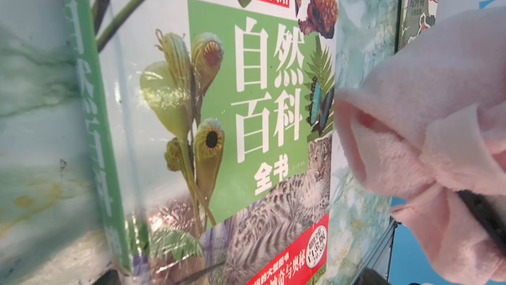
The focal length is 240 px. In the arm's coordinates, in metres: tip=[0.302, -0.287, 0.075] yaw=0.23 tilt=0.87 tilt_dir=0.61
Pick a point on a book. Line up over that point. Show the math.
Book: pixel (203, 23)
Going straight down, the gripper lands at: (184, 248)
Error right in the image ≈ 0.015 m
Error up in the image ≈ 0.097 m
Image right, in the arm's axes = (cos(yaw), sin(yaw)) = (cos(0.23), sin(0.23)) = (0.974, 0.228)
Image up, in the arm's axes = (-sin(yaw), cos(yaw)) = (-0.228, 0.974)
Move = error right × image right + error up × image up = 0.015 × (0.974, 0.228) + 0.097 × (-0.228, 0.974) = (-0.008, 0.098) m
Target = tip + move = (0.302, -0.287) + (-0.008, 0.098) = (0.294, -0.189) m
Distance to move = √((-0.008)² + 0.098²) = 0.098 m
Lined up before moving (within 0.02 m)? 0.098 ≥ 0.02, so no
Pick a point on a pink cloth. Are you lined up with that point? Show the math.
Pink cloth: pixel (458, 117)
Going straight down, the gripper lands at: (184, 248)
Error right in the image ≈ 0.130 m
Error up in the image ≈ 0.055 m
Image right, in the arm's axes = (cos(yaw), sin(yaw)) = (cos(0.23), sin(0.23)) = (0.974, 0.228)
Image up, in the arm's axes = (-sin(yaw), cos(yaw)) = (-0.228, 0.974)
Move = error right × image right + error up × image up = 0.130 × (0.974, 0.228) + 0.055 × (-0.228, 0.974) = (0.114, 0.083) m
Target = tip + move = (0.302, -0.287) + (0.114, 0.083) = (0.416, -0.204) m
Distance to move = √(0.114² + 0.083²) = 0.141 m
Lined up (within 0.02 m)? 0.141 ≥ 0.02, so no
